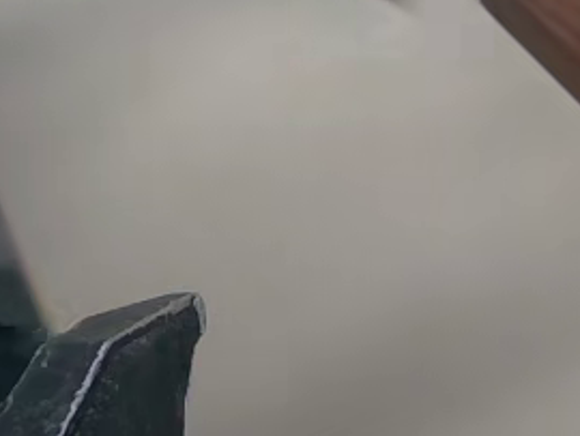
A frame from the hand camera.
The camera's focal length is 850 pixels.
Query: the depth at pixel (366,39)?
Result: 25.8 centimeters
Query: I'd like the distance from the camera to pixel (164,336).
Result: 9.3 centimeters
Query: What distance separates pixel (74,258) from the camera?
Result: 23.7 centimeters
